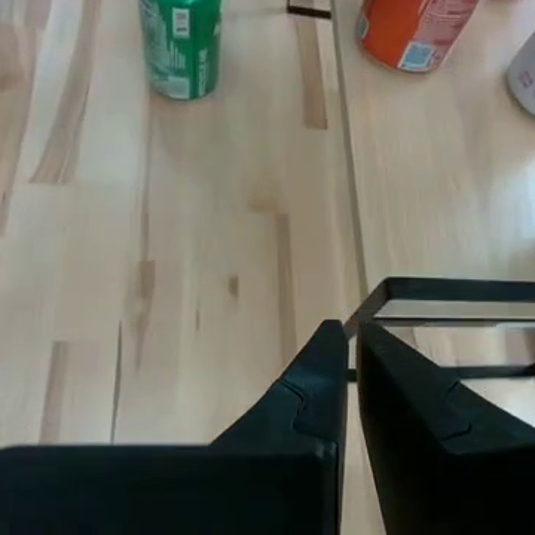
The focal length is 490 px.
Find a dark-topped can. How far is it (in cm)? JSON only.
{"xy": [180, 23], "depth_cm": 36.1}
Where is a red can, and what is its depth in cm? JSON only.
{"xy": [409, 28], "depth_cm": 28.3}
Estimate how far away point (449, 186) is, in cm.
28.7
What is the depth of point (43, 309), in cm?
34.5
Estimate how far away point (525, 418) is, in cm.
39.5
